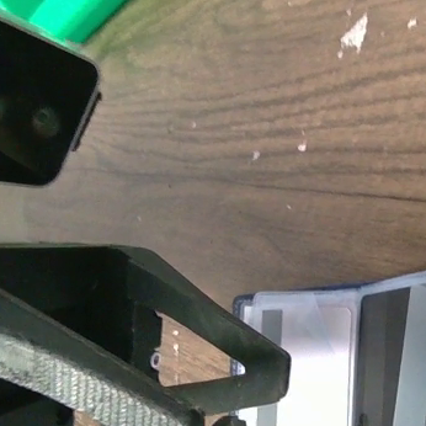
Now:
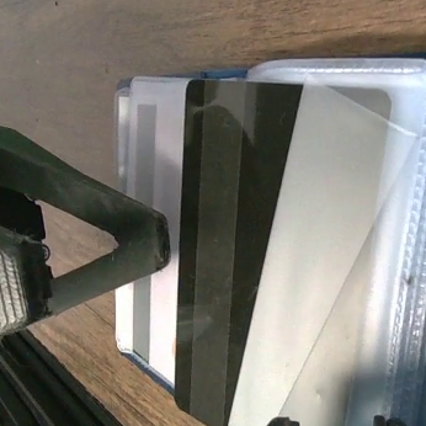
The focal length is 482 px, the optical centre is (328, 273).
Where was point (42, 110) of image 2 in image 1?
hidden
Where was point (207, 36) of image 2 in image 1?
[306, 242]
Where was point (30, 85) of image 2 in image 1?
[126, 234]
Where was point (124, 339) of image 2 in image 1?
out of view
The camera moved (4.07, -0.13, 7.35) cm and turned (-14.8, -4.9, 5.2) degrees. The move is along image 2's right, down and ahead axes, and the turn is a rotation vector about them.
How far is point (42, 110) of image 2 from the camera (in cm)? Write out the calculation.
Match in image 1: hidden, so can't triangulate
Estimated depth ≈ 24.0 cm
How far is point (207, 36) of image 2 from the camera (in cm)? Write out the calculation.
Match in image 1: (306, 242)
Lens distortion: small
With the camera's turn undone = (306, 242) rotated by (14.8, 4.9, -5.2) degrees = (339, 112)
Parallax in x = 339 − 207 = 132 px
Pixels from centre = 339 − 328 = 11 px
Depth = (focal length × move right − pixels from centre × move ahead) ÷ parallax = (482 × 4.07 − 11 × 7.35) ÷ 132 = (1961.74 − 80.85) ÷ 132 = 1880.89 ÷ 132 = 14.2 cm
